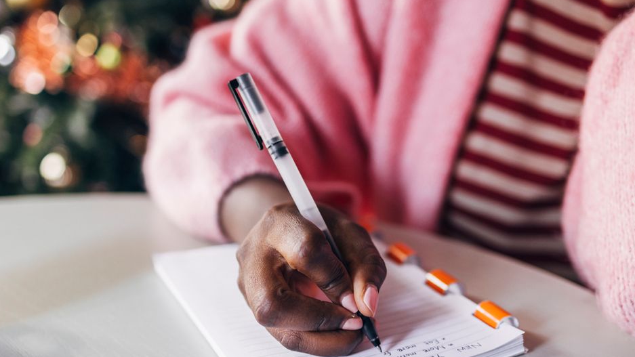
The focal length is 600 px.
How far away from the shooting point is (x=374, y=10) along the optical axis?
2.28ft

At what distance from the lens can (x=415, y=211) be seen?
2.40ft

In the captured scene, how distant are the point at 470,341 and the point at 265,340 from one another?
0.14 m

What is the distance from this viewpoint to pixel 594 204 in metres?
0.46

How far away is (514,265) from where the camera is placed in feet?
1.75

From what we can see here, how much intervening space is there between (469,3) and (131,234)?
44cm

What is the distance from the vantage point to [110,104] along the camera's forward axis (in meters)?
1.47

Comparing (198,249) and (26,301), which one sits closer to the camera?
(26,301)

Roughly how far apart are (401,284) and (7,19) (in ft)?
4.14

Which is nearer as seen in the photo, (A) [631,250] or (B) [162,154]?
(A) [631,250]

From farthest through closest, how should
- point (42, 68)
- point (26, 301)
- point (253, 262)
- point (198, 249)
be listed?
point (42, 68)
point (198, 249)
point (26, 301)
point (253, 262)

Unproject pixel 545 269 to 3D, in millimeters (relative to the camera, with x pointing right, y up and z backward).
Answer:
(285, -113, -736)

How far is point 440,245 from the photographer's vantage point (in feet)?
1.91

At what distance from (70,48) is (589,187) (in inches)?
48.0

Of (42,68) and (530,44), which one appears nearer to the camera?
(530,44)

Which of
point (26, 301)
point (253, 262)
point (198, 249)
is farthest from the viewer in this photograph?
point (198, 249)

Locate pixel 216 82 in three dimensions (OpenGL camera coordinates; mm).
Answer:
(-113, 108, -679)

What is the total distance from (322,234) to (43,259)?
1.02 feet

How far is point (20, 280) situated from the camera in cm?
52

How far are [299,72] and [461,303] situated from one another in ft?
1.18

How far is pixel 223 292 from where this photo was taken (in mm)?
471

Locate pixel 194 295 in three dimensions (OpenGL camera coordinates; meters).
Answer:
(-0.09, -0.09, -0.46)

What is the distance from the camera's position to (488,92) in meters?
0.69
